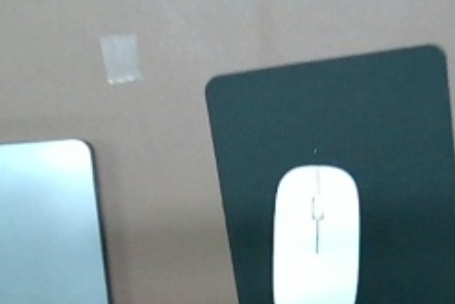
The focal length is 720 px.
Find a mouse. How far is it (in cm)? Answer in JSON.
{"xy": [319, 202], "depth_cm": 49.0}
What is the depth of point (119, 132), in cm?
48.7
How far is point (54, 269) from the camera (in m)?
0.496
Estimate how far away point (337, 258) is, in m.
0.498
